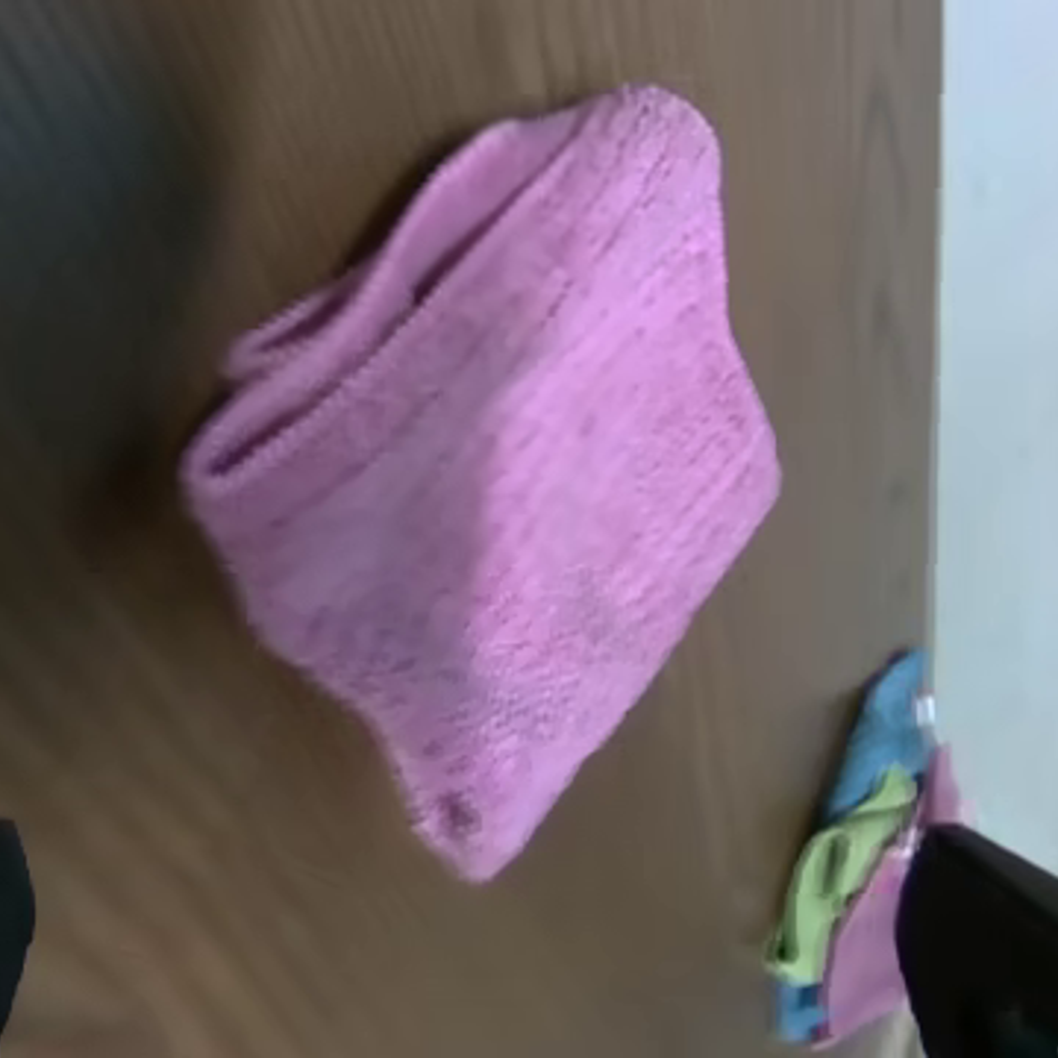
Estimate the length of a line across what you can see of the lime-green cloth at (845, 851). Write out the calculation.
Actual size ~ 14.1 cm
Edges: (777, 977), (892, 768)
Apparent size = sqrt((892 - 777)**2 + (977 - 768)**2) = 239 px
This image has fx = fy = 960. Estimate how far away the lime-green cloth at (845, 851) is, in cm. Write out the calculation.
Depth = focal length * actual size / apparent size = 960 * 14.1 / 239 = 56.6 cm
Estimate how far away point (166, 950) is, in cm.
18.4
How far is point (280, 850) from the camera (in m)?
0.204
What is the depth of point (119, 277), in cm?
14.6
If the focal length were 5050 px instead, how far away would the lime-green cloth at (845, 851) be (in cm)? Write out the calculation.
Depth = focal length * actual size / apparent size = 5050 * 14.1 / 239 = 297.9 cm
